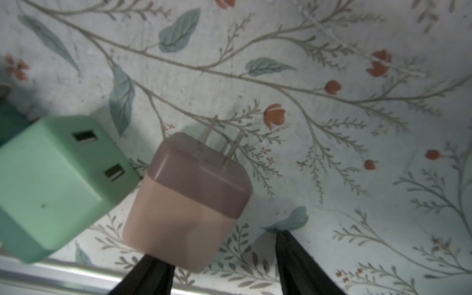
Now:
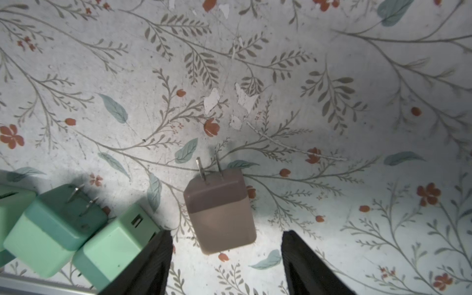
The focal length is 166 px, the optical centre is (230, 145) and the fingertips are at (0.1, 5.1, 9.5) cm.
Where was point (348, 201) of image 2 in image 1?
[414, 141]
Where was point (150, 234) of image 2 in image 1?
[109, 164]
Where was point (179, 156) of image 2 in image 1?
[167, 38]
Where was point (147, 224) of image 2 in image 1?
[107, 149]
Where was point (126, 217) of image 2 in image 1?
[62, 123]
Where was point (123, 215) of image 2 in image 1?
[54, 118]
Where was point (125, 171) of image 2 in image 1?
[70, 57]
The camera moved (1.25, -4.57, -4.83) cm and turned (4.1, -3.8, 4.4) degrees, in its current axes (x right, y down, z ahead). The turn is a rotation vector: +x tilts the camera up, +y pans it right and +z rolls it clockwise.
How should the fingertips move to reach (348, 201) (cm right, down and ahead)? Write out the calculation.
Same point in image 1: (414, 141)
Lens distortion: small
Without the rotation = (414, 141) rotated by (-4.1, 3.8, -4.4) degrees = (440, 137)
Shift in x = 440 - 348 = 92 px
Pixels from centre = 440 - 230 = 210 px
Depth = (focal length * move right - pixels from centre * move ahead) / shift = (166 * 1.25 - 210 * (-4.83)) / 92 = (207.5 - (-1014.3)) / 92 = 1221.8 / 92 = 13.3 cm
Right of the camera ≈ 9.6 cm
Down from the camera ≈ 4.2 cm
Offset = (right, down, depth) - fingertips = (9.6, 4.2, 13.3) - (0.1, 5.1, 9.5) = (9.5, -0.9, 3.8) cm
Between the fingers? no
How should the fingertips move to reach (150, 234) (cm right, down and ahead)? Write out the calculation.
Same point in image 1: (109, 164)
Lens distortion: small, but non-square pixels can throw off triangulation
Estimated depth ≈ 12.4 cm
Right of the camera ≈ -6.0 cm
Down from the camera ≈ 6.2 cm
Offset = (right, down, depth) - fingertips = (-6.0, 6.2, 12.4) - (0.1, 5.1, 9.5) = (-6.1, 1.1, 2.9) cm
Between the fingers? no
